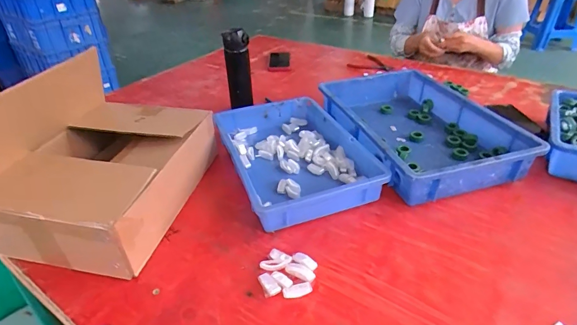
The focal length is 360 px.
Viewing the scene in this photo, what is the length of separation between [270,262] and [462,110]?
1.919ft

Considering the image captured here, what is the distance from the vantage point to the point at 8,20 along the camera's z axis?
211.4cm

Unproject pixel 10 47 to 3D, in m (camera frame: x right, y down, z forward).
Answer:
(-1.721, -0.711, 2.220)

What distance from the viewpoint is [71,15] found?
2.080m

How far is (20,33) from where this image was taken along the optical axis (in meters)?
2.144

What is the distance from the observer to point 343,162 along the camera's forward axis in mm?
702

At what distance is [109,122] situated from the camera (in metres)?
0.681

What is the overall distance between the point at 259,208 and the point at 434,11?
1.198 metres

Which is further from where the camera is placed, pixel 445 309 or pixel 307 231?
pixel 307 231

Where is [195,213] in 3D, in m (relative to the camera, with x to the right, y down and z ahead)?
(-0.168, 0.092, 0.646)

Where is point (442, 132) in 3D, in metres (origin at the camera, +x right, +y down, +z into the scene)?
(0.358, -0.069, 0.832)

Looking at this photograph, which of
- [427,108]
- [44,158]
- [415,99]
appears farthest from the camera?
[415,99]

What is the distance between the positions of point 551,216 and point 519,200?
5.5 cm

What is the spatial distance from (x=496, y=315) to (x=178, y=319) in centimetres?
41.6

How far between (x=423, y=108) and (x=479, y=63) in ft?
2.178

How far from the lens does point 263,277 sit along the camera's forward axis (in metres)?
0.512

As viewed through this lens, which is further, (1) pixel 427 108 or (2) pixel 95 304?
(1) pixel 427 108

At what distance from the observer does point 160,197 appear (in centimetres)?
57.3

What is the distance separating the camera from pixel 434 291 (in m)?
0.503

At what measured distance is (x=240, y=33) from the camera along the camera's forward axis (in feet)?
2.746

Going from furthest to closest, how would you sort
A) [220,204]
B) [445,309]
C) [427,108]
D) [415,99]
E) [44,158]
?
1. [415,99]
2. [427,108]
3. [220,204]
4. [44,158]
5. [445,309]

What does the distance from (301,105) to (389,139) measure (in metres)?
0.229

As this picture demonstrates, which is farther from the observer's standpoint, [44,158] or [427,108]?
[427,108]
